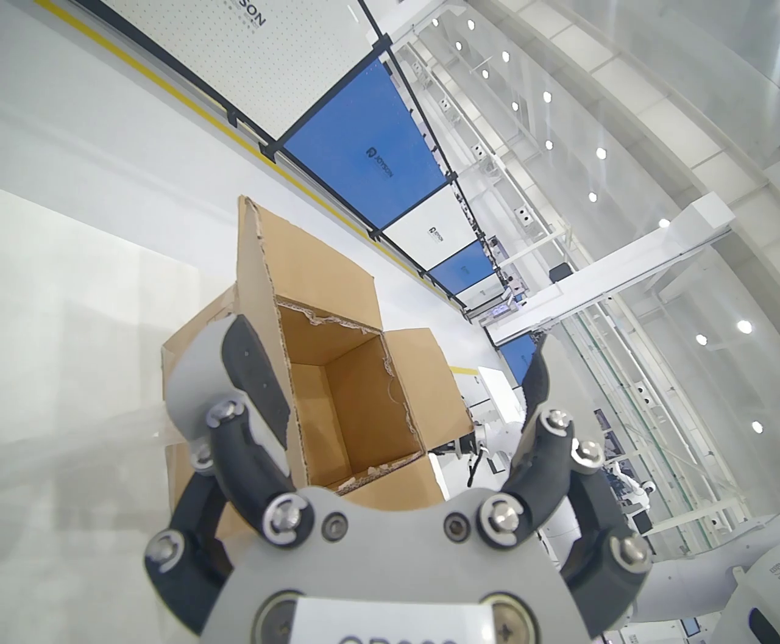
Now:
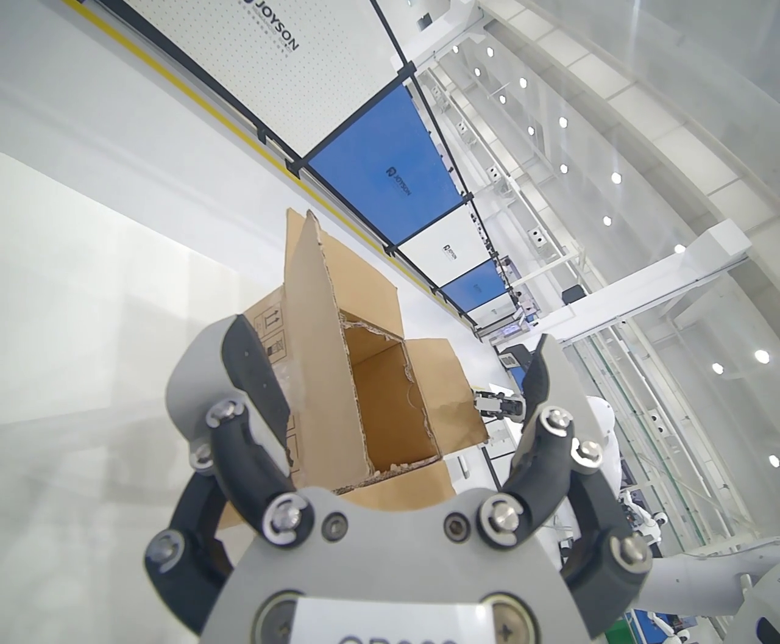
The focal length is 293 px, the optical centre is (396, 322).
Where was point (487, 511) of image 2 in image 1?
on the gripper
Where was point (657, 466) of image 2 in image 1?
[644, 436]
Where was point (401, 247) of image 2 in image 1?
[386, 232]
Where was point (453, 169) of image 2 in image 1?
[436, 149]
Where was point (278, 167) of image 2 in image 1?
[252, 151]
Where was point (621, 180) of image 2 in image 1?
[606, 156]
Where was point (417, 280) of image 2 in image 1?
[403, 264]
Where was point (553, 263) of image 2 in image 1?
[540, 241]
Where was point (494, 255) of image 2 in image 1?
[481, 235]
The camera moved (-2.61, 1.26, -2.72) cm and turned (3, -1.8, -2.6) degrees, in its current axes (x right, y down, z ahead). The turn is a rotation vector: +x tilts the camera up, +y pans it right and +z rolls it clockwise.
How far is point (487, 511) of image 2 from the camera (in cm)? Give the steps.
Same point in image 1: it moves with the camera, so can't triangulate
Estimated depth ≈ 5.9 cm
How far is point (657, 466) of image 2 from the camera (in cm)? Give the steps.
Same point in image 1: (644, 436)
Lens distortion: too large to triangulate
Estimated depth ≈ 546.0 cm
